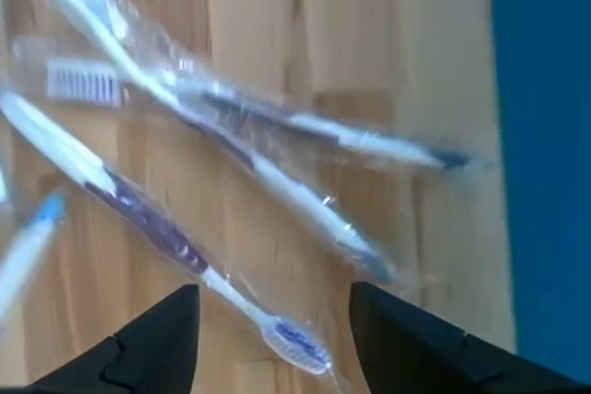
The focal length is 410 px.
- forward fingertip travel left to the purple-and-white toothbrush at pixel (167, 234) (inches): 2.6
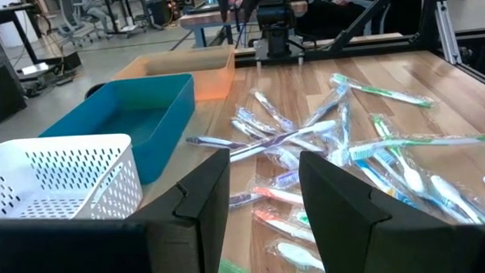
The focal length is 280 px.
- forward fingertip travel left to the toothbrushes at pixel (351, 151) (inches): 8.6
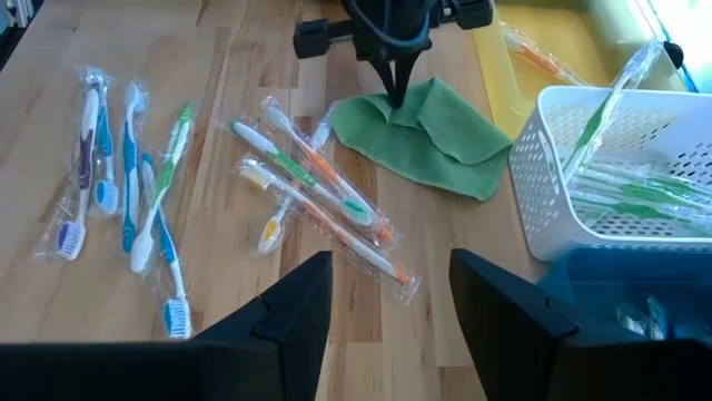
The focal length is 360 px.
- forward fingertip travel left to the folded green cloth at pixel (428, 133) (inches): 11.2
